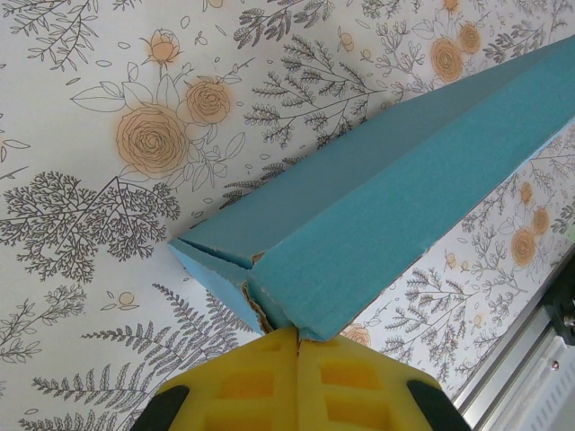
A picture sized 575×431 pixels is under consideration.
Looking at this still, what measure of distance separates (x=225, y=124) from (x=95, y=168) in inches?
3.12

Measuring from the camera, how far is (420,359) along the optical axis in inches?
11.45

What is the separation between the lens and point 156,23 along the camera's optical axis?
20.3cm

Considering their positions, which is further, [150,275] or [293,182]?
[150,275]

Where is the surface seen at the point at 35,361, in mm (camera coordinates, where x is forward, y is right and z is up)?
(176, -129, -74)

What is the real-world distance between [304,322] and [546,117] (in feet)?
0.422

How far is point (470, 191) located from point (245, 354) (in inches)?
3.49

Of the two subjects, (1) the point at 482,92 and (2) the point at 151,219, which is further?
(2) the point at 151,219

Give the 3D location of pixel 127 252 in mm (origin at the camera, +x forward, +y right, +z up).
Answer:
(195, -91, -21)

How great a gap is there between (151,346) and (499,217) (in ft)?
1.066

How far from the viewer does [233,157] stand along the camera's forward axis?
222 millimetres

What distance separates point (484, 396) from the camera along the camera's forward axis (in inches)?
12.85

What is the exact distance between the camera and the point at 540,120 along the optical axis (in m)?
0.136

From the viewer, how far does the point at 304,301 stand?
90mm

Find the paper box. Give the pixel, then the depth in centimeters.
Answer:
[386,206], 10.6 centimeters

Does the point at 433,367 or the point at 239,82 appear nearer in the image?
the point at 239,82

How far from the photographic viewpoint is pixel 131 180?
19.6 cm

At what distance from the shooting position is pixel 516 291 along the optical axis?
13.75 inches
